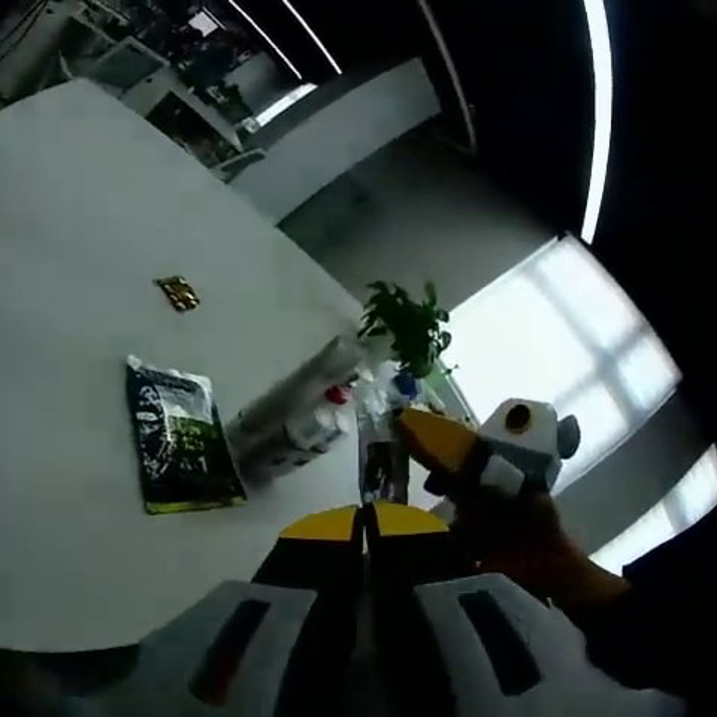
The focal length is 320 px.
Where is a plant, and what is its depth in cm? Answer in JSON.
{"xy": [413, 321], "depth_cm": 111.0}
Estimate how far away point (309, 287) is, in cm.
108.4
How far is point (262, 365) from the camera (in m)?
0.51
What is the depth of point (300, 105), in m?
2.38
